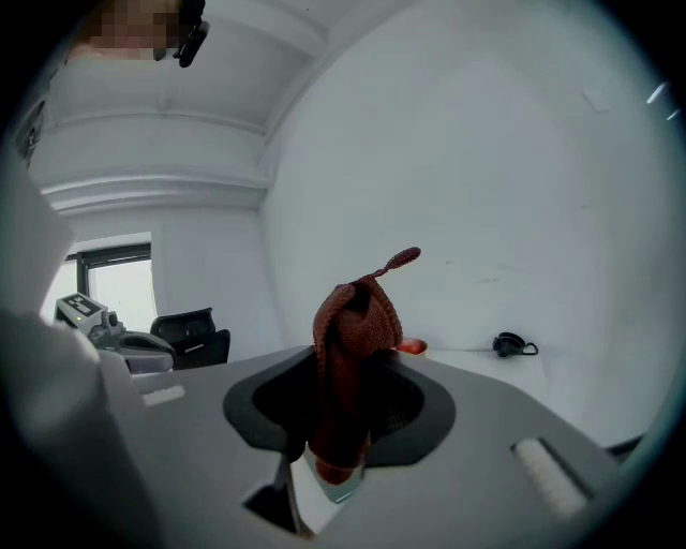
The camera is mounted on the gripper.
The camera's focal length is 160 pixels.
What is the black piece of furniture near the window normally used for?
It is a chair, which is normally used for sitting.

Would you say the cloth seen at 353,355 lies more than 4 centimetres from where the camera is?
yes

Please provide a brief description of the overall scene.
A wide-angle view from a gripper shows a reddish-brown fabric item in the centre, between the dark parts of the gripper. Behind it is a pale room with plain walls, a light-coloured surface holding a few objects, and a window on the left.

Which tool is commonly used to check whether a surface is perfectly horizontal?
A spirit level.

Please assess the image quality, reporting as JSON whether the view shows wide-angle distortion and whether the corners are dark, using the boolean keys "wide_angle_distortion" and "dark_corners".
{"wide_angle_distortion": true, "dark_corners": true}

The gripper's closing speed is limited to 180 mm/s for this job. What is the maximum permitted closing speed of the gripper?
180 mm/s.

